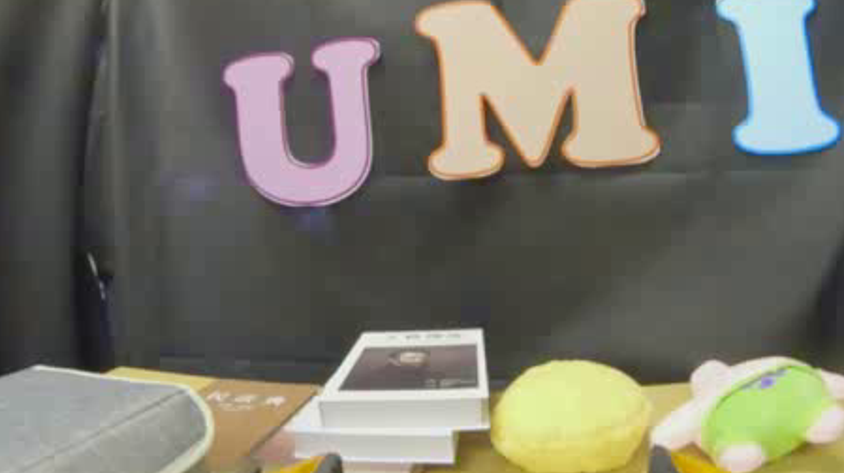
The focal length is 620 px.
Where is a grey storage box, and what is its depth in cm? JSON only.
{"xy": [34, 466], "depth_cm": 26.6}
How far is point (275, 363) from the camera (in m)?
1.11
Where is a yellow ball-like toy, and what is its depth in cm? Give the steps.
Location: (570, 419)
Opposite edges: (493, 417), (649, 417)
Size in pixels = 649 − 493 = 156 px
Actual size ≈ 16.1 cm
Depth = focal length × actual size ÷ size in pixels = 620 × 16.1 ÷ 156 = 64.0 cm
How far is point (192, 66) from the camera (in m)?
1.10
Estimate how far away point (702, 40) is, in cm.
96.9
